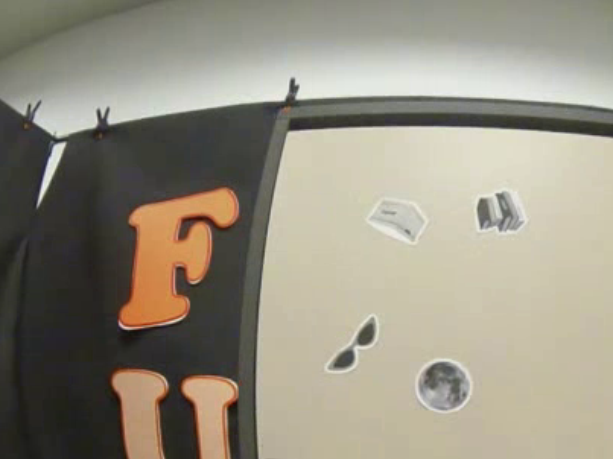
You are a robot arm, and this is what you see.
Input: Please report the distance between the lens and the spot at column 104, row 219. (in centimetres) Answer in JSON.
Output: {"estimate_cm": 120.0}
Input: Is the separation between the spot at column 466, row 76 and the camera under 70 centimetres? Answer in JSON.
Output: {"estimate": false}
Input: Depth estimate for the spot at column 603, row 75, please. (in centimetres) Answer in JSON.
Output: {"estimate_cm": 149.1}
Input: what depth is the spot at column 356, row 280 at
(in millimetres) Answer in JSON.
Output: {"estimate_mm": 445}
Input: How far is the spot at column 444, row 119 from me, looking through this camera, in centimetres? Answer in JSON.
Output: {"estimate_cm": 47.4}
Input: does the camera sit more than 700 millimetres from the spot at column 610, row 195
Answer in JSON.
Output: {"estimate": false}
